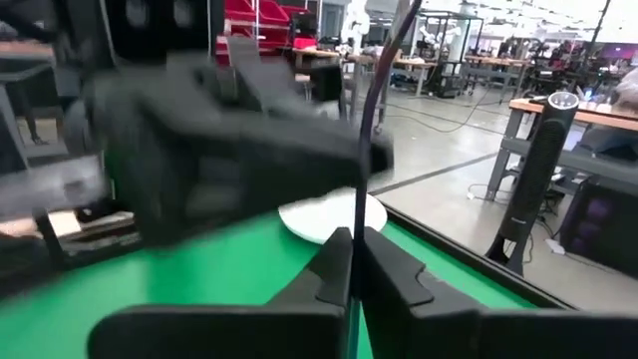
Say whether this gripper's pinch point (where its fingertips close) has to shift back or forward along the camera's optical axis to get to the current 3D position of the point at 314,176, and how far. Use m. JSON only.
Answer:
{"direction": "back", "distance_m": 0.031}

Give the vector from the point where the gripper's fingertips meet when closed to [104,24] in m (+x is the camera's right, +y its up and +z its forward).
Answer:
(-0.095, 0.079, 0.014)

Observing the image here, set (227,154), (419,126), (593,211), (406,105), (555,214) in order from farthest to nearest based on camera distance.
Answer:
(406,105), (419,126), (555,214), (593,211), (227,154)

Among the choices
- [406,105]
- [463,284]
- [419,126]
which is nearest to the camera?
[463,284]

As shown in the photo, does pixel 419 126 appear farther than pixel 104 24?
Yes

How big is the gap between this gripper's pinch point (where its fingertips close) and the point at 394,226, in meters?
0.499

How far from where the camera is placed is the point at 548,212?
2476 mm

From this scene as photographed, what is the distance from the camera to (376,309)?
77mm

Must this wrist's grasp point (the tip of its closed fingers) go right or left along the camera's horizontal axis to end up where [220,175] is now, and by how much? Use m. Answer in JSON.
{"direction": "left", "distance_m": 0.039}

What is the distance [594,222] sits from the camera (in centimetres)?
196.0

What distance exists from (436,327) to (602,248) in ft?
8.552

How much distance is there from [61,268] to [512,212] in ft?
5.757

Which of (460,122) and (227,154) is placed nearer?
(227,154)

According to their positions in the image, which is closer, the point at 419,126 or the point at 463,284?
the point at 463,284

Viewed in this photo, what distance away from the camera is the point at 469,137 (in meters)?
4.198

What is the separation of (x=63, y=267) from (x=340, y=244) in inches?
19.33

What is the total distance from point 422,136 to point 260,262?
387.0cm

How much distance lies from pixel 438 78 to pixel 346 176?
6.288 meters

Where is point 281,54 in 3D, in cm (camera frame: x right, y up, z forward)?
(-50.1, 157.1, 400.6)

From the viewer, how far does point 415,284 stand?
65 millimetres

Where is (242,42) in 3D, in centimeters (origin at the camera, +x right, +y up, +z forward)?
(-80.1, 139.9, 325.1)

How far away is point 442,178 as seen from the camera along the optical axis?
2.899 meters

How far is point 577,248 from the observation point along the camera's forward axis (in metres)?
2.040

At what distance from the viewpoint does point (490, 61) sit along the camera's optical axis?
5.216 meters

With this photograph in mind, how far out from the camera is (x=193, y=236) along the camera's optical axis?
0.100 m

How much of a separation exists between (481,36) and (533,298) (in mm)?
5911

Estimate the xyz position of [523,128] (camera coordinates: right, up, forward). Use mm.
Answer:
(1478, 383, 2340)
